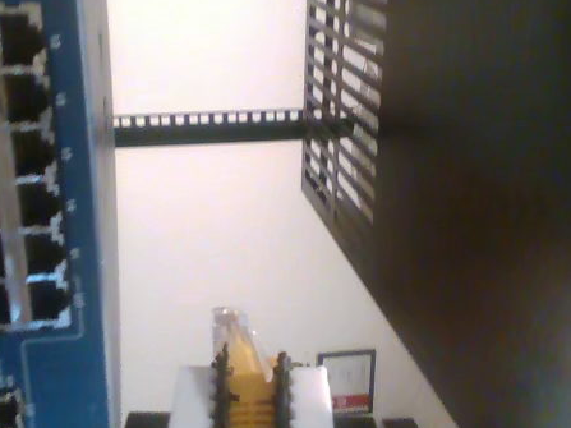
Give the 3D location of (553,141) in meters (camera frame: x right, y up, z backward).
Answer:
(0.092, 0.025, -0.272)

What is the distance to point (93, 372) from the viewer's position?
22.1cm

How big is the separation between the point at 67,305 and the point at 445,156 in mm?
206

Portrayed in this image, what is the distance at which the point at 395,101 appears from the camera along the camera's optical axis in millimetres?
424

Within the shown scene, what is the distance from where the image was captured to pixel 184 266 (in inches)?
112.63

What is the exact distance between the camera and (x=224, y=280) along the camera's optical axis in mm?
2929

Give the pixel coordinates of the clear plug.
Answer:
(231,330)

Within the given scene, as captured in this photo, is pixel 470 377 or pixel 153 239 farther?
pixel 153 239

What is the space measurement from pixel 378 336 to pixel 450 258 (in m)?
3.729

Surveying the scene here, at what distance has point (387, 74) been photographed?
433 millimetres

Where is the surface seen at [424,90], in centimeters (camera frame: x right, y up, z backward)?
(6.8, 6.0, -38.1)

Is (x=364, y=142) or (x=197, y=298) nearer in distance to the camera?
(x=364, y=142)

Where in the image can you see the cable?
(247, 424)

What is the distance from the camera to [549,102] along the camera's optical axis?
274mm

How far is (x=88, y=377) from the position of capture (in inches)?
8.71

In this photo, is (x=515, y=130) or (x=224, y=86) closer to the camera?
(x=515, y=130)

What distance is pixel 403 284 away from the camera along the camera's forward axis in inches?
16.85

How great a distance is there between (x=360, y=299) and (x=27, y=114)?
149.29 inches

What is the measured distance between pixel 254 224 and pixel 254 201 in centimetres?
10.0
